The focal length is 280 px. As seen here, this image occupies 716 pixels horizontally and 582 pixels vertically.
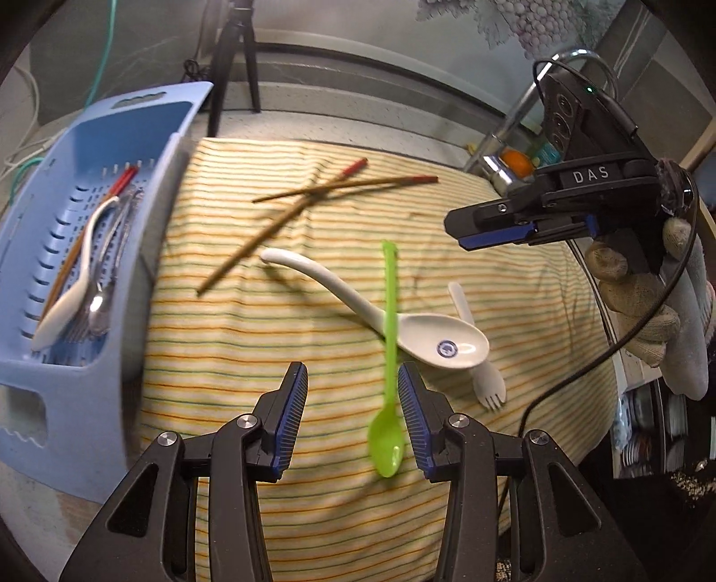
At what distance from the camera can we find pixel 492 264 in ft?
0.85

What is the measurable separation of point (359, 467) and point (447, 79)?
24.28 inches

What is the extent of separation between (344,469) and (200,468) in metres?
0.10

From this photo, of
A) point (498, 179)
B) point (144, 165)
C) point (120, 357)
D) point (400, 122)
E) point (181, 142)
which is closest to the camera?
point (120, 357)

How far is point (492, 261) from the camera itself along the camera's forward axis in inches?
10.33

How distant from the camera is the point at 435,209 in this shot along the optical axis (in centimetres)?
27.3

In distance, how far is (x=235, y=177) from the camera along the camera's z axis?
21.3 centimetres

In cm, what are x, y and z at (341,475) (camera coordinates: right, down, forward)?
(-0.7, 10.1, 13.3)

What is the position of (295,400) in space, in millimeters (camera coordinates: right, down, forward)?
(-22, 38, 96)

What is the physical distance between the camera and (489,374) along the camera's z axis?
0.632 ft

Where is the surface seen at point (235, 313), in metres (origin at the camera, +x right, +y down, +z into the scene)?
(-0.074, 0.010, 0.161)

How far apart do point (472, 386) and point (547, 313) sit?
6.03 inches

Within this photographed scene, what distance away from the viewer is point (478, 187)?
0.34 metres

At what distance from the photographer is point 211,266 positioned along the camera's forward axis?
17.1 centimetres

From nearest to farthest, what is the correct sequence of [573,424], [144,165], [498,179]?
[573,424], [144,165], [498,179]

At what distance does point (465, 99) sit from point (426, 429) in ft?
2.04

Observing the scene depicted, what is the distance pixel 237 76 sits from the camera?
283 millimetres

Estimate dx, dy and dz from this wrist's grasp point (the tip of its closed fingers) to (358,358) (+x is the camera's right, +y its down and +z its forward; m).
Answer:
(0.004, 0.005, 0.045)

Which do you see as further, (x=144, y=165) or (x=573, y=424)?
(x=144, y=165)

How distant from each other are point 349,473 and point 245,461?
9.6 centimetres

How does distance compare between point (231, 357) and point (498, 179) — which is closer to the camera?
point (231, 357)

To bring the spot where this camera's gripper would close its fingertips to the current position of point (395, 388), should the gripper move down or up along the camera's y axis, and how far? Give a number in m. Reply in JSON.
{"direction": "down", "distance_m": 0.024}

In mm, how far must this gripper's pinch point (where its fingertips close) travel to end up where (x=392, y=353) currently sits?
50

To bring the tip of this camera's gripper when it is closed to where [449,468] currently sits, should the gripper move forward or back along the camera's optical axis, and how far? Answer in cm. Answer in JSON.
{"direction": "back", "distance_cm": 6.5}

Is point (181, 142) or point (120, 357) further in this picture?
point (181, 142)

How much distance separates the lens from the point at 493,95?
0.42 m

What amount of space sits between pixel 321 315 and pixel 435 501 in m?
0.15
